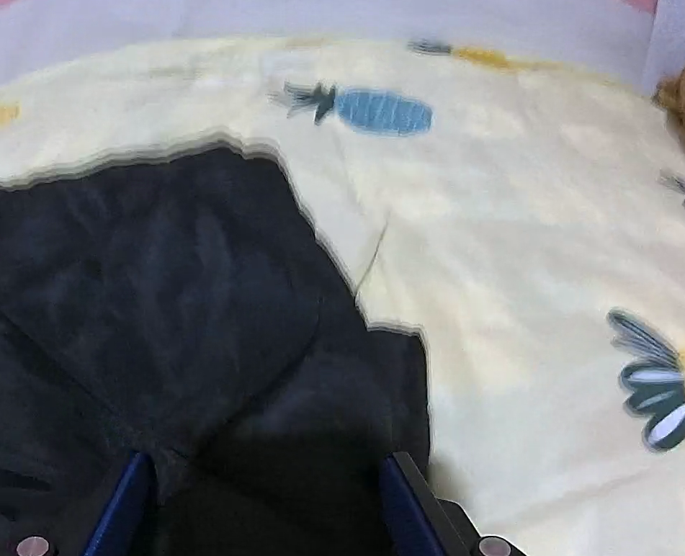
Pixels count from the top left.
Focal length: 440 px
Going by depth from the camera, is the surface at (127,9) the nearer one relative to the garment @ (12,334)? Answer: No
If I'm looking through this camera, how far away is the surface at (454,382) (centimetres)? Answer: 20.9cm
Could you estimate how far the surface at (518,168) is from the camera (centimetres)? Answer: 39.0cm
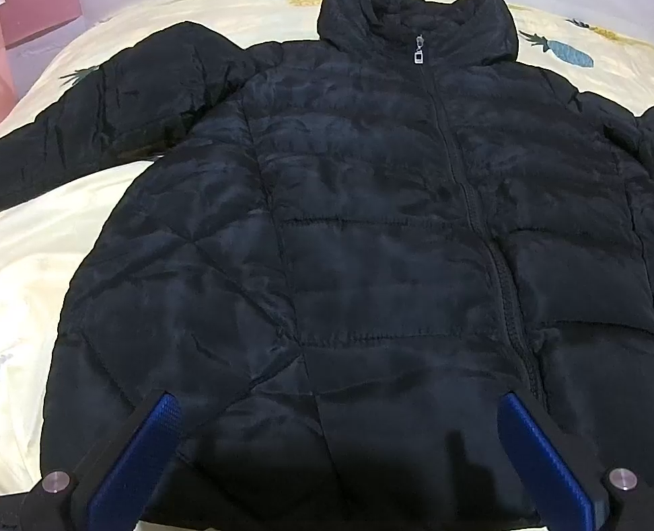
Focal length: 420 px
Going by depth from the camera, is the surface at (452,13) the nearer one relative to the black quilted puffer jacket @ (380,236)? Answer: No
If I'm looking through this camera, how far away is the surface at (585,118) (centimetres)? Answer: 39.0cm
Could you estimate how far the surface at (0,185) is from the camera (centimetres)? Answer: 31.2cm
